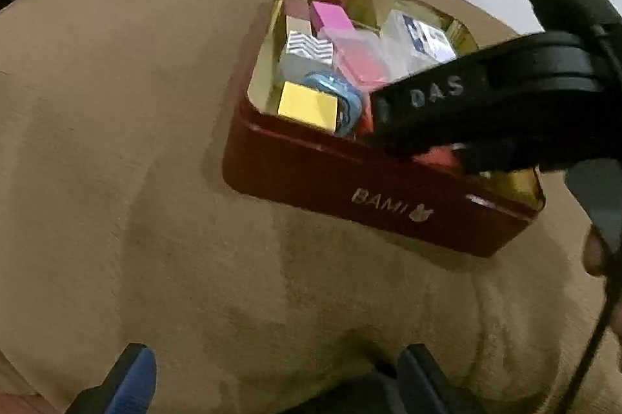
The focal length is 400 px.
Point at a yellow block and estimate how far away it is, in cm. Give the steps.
Location: (313, 108)
Endpoints: (280, 96), (337, 115)
Span in the image = sqrt((337 - 280)**2 + (115 - 96)**2) = 60 px
Physical span ~ 3.0 cm
Distance from the camera = focal length * physical span / span in the image = 400 * 3.0 / 60 = 20.0 cm
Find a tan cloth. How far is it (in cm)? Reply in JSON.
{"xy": [77, 218], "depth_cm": 18.3}
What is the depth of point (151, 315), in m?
0.190
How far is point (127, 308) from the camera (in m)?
0.192
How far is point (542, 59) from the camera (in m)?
0.075
